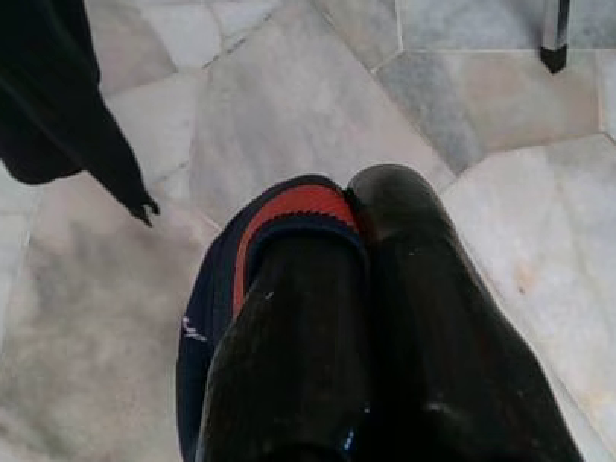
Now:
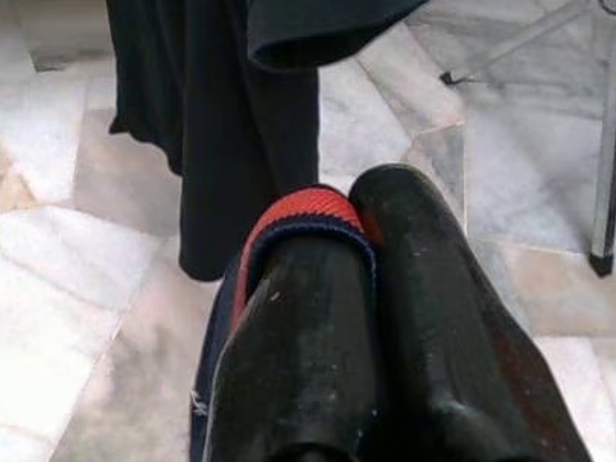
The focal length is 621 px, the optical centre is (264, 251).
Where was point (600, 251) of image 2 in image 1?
[551, 44]
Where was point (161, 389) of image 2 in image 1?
[91, 291]
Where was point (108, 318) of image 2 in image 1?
[16, 224]
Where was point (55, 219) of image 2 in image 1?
out of view
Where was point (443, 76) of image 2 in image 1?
out of view
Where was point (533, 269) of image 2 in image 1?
[479, 77]
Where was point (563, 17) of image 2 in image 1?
out of view
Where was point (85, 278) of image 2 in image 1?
out of view
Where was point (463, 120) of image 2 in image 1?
out of view
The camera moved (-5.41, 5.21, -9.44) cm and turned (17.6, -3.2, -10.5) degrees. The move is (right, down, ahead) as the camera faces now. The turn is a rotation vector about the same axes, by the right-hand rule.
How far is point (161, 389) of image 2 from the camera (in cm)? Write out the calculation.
Same point in image 1: (91, 291)
Lens distortion: small
With the camera's turn undone = (91, 291) rotated by (-17.6, 3.2, 10.5) degrees = (96, 458)
Disparity in y = 458 - 389 = 69 px
Pixels from centre = 458 - 251 = 207 px
Depth = (focal length * move down - pixels from centre * move ahead) / disparity = (621 * 5.21 - 207 * (-9.44)) / 69 = (3235.41 - (-1954.08)) / 69 = 5189.49 / 69 = 75.2 cm
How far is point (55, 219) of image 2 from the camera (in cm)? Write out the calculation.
Same point in image 1: out of view, so can't triangulate
Depth: about 88.2 cm
